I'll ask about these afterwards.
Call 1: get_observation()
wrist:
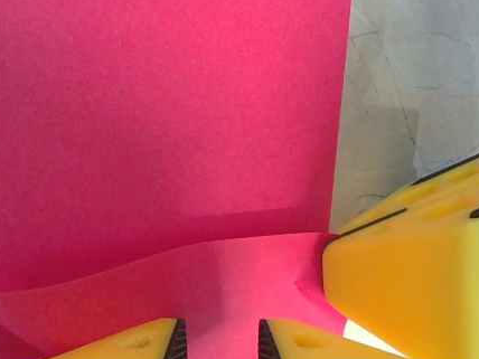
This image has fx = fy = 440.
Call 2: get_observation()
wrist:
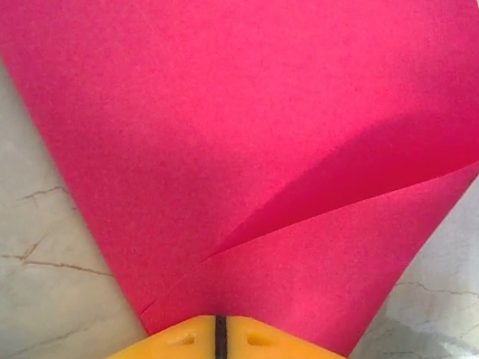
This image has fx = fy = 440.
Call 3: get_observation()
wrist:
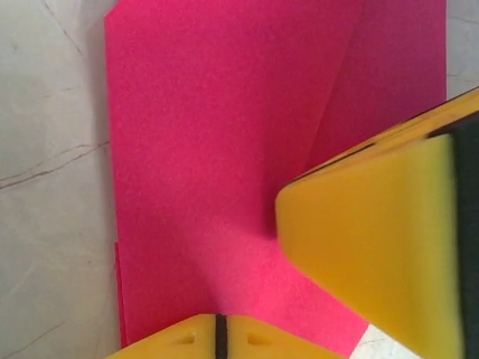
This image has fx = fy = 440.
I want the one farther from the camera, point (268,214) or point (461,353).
point (268,214)
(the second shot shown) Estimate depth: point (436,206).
about 0.130 m
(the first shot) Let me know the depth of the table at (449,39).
about 0.143 m
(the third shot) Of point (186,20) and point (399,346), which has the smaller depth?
point (186,20)
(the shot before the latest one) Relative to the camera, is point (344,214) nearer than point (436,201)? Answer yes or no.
yes
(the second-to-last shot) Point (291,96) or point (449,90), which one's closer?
point (291,96)
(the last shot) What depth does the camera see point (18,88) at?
about 0.070 m
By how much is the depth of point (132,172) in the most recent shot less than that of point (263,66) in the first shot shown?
0.021 m
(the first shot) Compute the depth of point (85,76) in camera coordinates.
about 0.079 m
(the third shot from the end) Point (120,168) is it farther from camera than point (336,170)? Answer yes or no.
no
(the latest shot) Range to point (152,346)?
about 0.075 m
